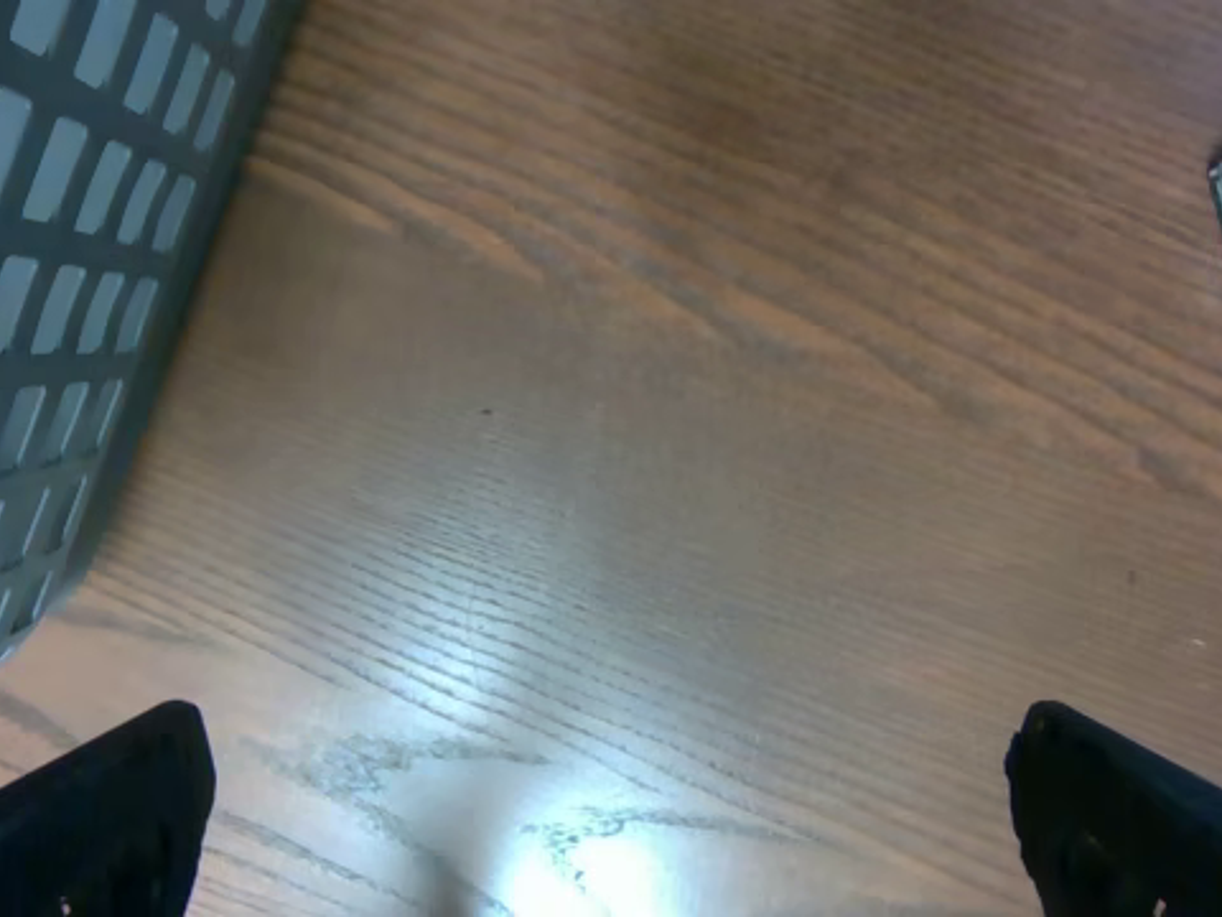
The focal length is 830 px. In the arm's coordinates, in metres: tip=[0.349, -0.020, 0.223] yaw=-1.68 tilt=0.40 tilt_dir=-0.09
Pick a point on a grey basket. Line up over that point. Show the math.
Grey basket: at (16, 131)
Where the gripper would land: (606, 511)
Gap right in the image: about -0.132 m
Gap up in the image: about 0.100 m
Image right, in the arm's axes = (cos(yaw), sin(yaw)) = (cos(-1.68), sin(-1.68)) = (-0.109, -0.994)
Image up, in the arm's axes = (-sin(yaw), cos(yaw)) = (0.994, -0.109)
Move = gap right * image right + gap up * image up = -0.132 * (-0.109, -0.994) + 0.100 * (0.994, -0.109) = (0.114, 0.120) m
Goal = tip + move = (0.349, -0.020) + (0.114, 0.120) = (0.463, 0.100) m
Distance to move = sqrt(0.114^2 + 0.120^2) = 0.166 m
Already lined up (within 0.02 m)? 0.166 >= 0.02, so no
